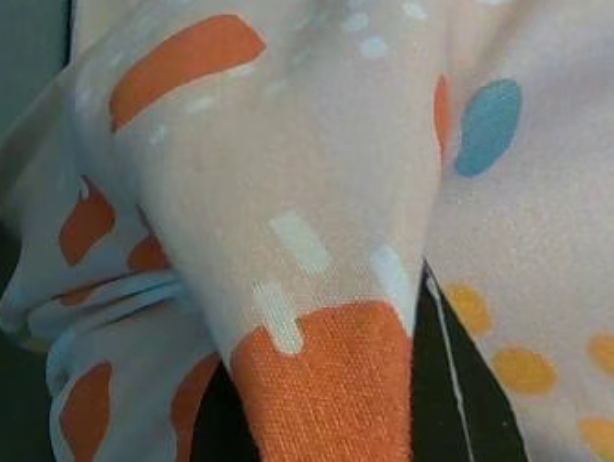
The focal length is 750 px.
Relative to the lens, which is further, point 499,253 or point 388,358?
point 499,253

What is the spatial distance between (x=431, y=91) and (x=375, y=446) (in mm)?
47

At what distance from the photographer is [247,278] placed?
0.073 metres

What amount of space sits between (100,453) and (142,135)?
0.071m

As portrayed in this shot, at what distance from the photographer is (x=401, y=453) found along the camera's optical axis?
67 millimetres

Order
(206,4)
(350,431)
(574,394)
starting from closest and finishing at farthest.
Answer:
(350,431) → (574,394) → (206,4)

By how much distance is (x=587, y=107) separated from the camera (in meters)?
0.118

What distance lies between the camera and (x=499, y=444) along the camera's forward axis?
7.2 centimetres

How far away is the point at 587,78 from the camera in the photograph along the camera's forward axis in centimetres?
12.1

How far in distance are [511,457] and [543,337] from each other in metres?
0.030

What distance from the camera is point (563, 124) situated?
117 millimetres

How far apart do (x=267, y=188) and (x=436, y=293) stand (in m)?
0.022

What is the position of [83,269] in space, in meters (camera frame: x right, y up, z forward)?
(-0.049, -0.008, 0.164)

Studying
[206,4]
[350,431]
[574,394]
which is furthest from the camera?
[206,4]

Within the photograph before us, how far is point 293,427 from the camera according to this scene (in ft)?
0.220

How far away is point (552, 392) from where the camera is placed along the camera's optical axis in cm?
9.4

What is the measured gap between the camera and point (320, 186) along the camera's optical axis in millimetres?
80

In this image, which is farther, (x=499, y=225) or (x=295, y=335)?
(x=499, y=225)

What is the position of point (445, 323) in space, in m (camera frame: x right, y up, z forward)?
(0.014, -0.009, 0.080)

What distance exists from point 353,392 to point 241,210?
0.87 inches

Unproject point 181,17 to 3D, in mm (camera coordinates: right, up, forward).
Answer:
(-22, 38, 129)

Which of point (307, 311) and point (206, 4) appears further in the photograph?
point (206, 4)
